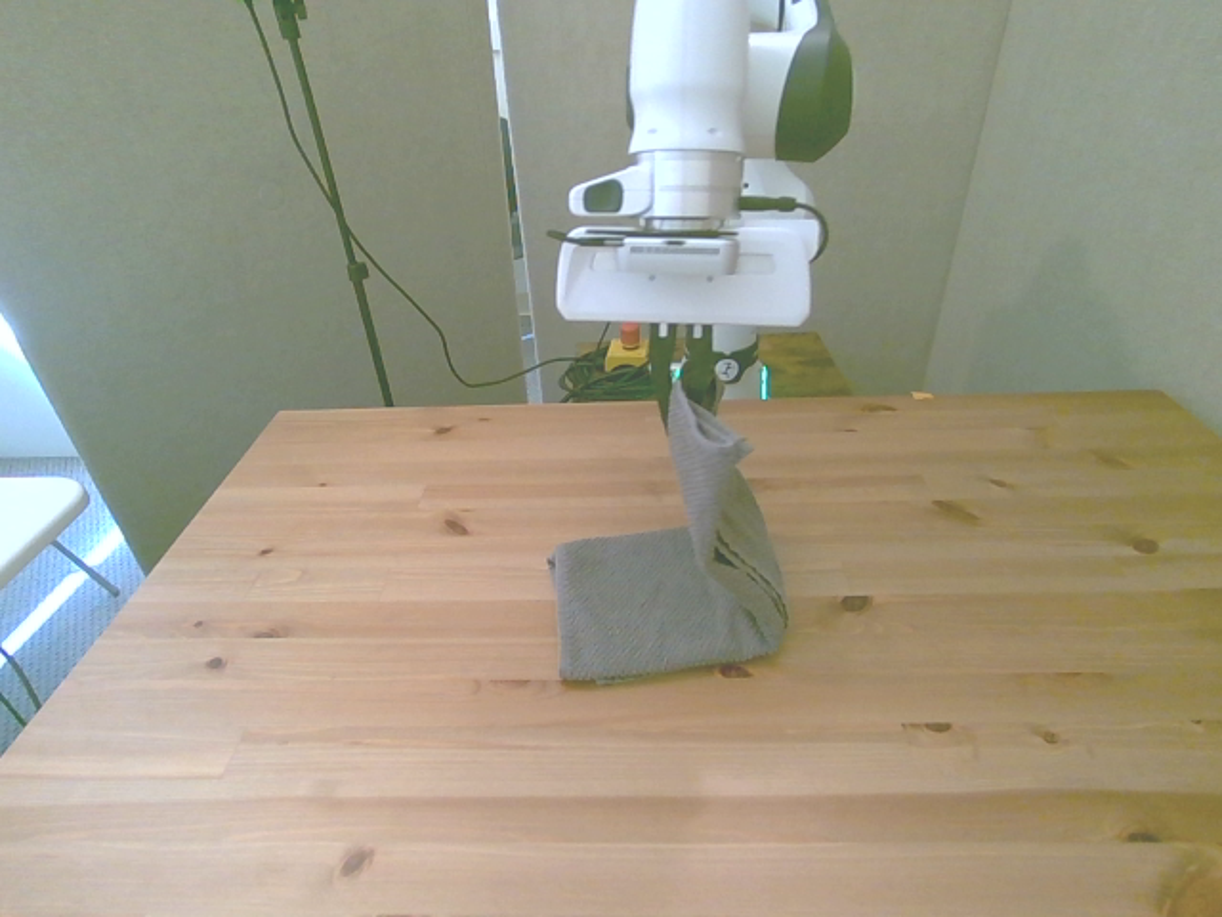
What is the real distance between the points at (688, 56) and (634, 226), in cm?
11.9
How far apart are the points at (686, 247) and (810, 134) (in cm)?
13.8
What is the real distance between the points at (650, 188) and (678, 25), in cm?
10.5
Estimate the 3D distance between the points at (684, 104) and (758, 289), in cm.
14.2
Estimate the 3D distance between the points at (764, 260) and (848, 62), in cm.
17.3
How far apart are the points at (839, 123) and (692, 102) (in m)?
0.144
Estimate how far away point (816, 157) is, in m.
0.612
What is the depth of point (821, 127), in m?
0.582
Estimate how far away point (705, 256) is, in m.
0.569
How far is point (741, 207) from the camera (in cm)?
56.4
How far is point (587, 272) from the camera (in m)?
0.585
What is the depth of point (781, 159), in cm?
62.2
